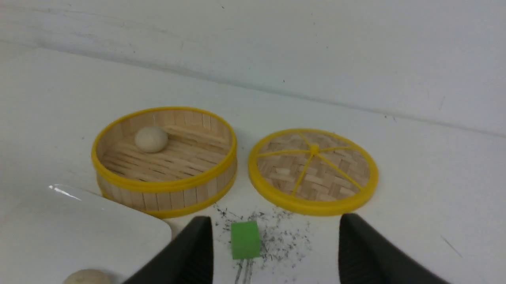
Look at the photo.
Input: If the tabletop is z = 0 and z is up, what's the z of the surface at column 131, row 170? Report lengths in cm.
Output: 2.6 cm.
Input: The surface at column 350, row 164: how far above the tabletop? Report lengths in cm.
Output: 2.7 cm.
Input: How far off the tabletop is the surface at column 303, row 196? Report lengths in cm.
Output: 1.9 cm.
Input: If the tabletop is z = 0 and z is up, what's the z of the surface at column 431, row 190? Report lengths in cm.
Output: 0.0 cm.
